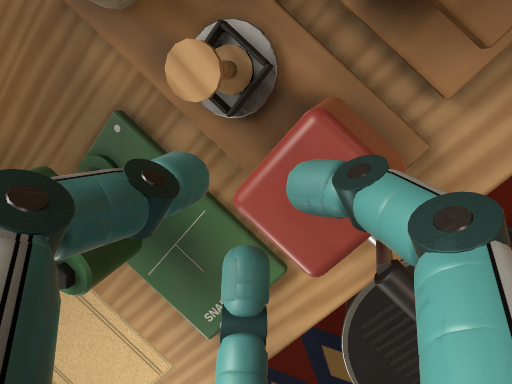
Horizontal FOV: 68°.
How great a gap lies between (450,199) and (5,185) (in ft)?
0.304

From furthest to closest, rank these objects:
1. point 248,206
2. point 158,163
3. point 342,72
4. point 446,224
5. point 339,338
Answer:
point 339,338, point 342,72, point 248,206, point 158,163, point 446,224

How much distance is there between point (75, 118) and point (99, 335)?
0.747ft

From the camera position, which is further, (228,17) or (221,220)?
(221,220)

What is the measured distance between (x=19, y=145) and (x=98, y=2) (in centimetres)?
17.2

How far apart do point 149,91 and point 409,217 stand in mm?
260

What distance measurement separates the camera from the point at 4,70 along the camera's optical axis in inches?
13.25

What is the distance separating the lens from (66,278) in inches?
9.06

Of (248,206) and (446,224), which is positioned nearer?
(446,224)

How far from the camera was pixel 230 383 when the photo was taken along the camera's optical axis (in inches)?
4.99

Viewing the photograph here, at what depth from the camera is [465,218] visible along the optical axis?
0.253 feet

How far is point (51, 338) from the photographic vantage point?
0.062 metres

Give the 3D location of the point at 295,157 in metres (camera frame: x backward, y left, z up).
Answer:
(-0.180, -0.019, 0.016)

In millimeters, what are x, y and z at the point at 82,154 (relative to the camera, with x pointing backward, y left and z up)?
(-340, 154, 33)

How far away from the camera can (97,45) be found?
303 mm

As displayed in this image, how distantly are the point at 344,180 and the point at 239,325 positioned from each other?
6.7cm

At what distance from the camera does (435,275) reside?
7.1cm

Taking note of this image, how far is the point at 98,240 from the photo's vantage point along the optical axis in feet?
0.295

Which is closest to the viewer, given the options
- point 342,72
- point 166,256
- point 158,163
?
point 158,163

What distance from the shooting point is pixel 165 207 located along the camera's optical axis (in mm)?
106

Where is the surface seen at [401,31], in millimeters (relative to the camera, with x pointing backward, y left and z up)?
(-222, -85, 93)

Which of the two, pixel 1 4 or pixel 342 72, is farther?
pixel 1 4

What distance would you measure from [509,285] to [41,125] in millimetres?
373
